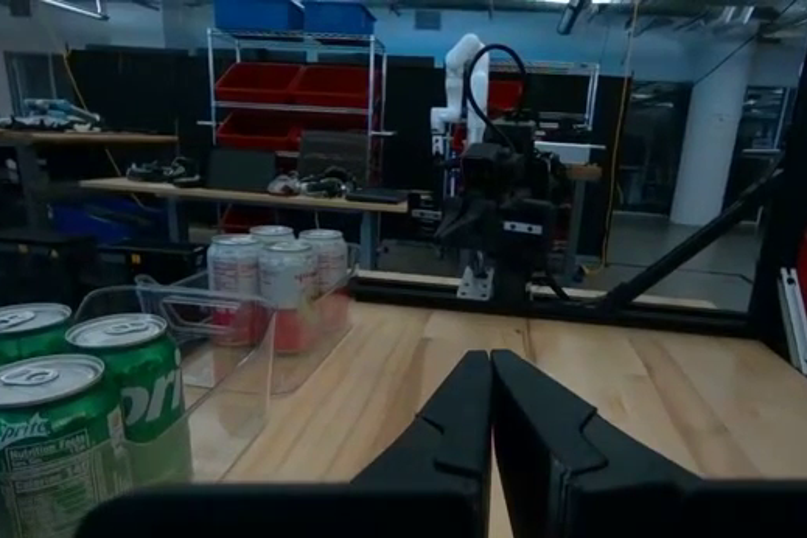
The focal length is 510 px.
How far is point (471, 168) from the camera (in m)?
0.58
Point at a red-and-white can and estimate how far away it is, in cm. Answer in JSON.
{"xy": [235, 249], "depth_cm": 56.0}
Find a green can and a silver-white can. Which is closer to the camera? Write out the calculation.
Green can: pixel (41, 436), depth ≈ 22.8 cm
Silver-white can: pixel (286, 257), depth ≈ 55.5 cm
Compare the depths: 22.8 < 55.5
Closer to the camera: green can
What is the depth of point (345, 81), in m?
3.51
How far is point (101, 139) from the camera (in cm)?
306.8
